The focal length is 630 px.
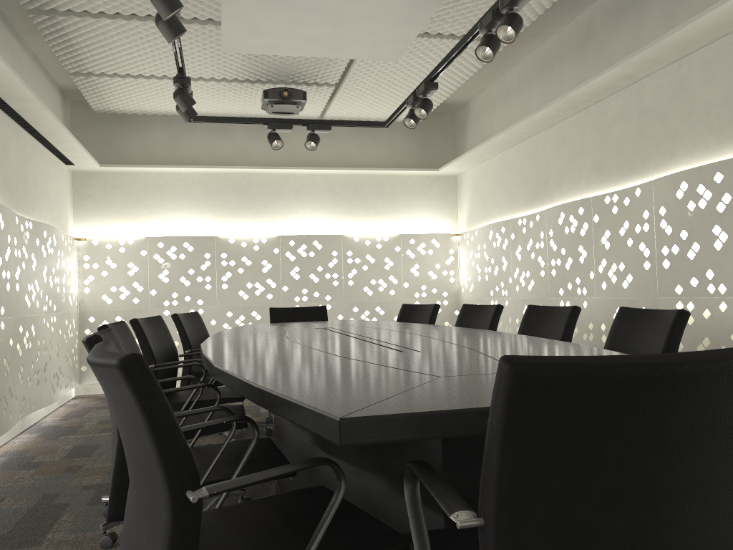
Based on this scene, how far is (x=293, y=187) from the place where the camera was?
20.3ft

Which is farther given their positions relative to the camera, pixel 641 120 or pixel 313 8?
pixel 641 120

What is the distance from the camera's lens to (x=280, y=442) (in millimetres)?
2431

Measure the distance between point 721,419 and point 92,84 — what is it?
504 centimetres

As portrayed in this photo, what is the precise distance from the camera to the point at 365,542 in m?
1.14

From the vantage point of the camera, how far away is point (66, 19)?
3729mm

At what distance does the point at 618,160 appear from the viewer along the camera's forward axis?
3.92 metres

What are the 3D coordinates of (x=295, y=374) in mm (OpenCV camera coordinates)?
(-159, 223, 1431)

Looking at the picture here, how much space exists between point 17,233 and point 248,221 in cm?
236

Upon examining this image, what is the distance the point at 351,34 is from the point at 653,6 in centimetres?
175

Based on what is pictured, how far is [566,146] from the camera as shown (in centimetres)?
450

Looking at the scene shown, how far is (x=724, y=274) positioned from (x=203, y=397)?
2.53 m

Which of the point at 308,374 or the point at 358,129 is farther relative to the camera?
the point at 358,129

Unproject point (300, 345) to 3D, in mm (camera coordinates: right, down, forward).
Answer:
(-235, 250, 2249)

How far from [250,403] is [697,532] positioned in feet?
14.5

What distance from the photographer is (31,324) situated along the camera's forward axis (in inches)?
164

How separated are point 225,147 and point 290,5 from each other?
3338mm

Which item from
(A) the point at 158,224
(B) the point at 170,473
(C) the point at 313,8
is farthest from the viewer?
(A) the point at 158,224

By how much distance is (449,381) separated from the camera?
1.24 meters

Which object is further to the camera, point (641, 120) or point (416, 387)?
point (641, 120)

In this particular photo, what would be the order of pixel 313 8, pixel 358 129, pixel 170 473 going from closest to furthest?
pixel 170 473, pixel 313 8, pixel 358 129

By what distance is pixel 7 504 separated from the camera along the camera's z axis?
8.70ft

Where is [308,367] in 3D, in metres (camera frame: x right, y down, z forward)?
(-0.14, 0.23, 1.57)
